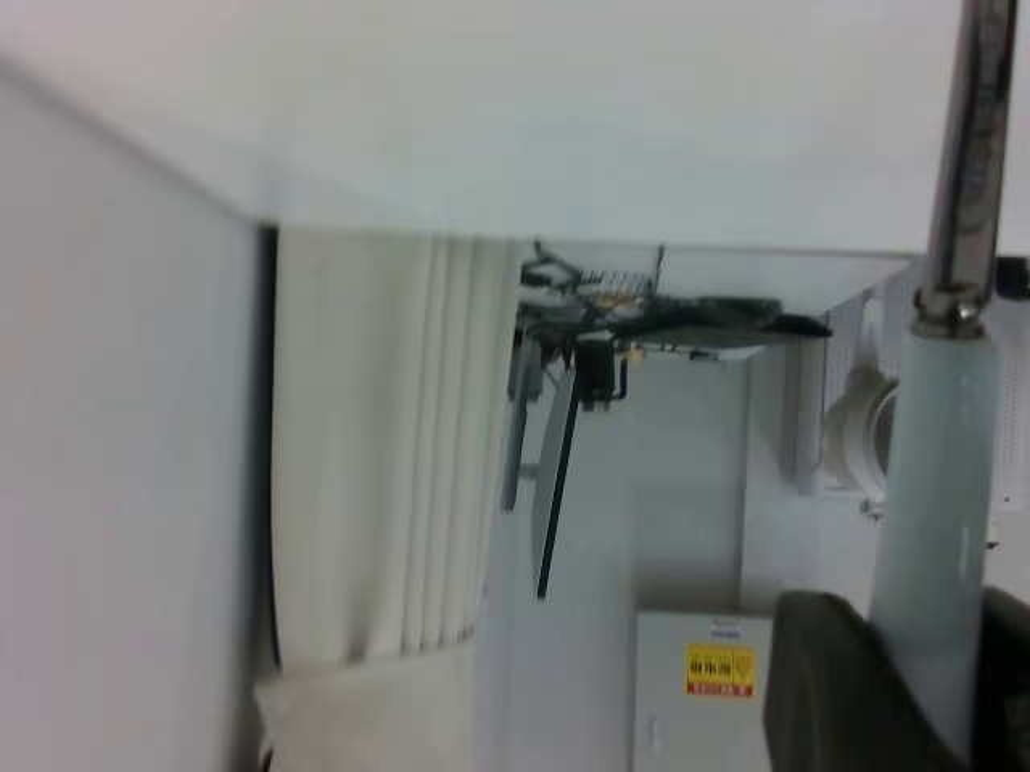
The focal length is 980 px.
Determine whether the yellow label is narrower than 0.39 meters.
Yes
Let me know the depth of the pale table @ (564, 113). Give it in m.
0.420
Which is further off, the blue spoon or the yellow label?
yellow label
